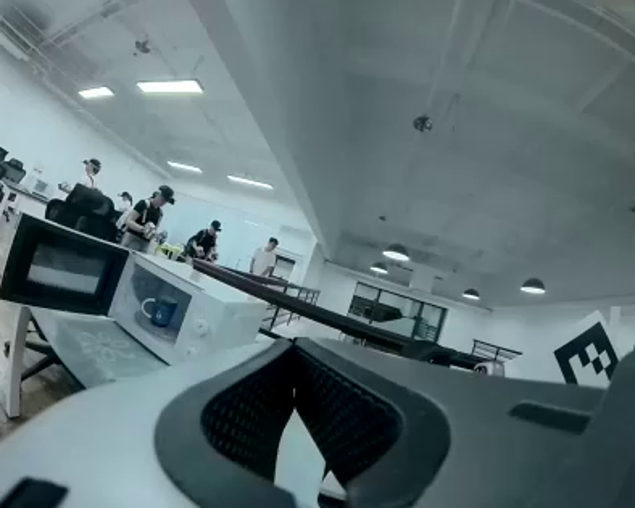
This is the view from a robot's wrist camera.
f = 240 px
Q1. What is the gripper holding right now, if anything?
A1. Nothing

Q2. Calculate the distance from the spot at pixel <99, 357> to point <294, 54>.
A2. 6.4 ft.

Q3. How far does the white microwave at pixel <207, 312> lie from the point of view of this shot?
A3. 1.8 ft.

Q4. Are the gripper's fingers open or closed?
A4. Closed, with the tips together

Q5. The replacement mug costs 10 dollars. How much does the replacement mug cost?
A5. 10 dollars

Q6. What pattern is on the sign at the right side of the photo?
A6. It has a black and white blocky pattern of squares, like a printed marker.

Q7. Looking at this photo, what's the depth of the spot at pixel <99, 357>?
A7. 1.4 ft.

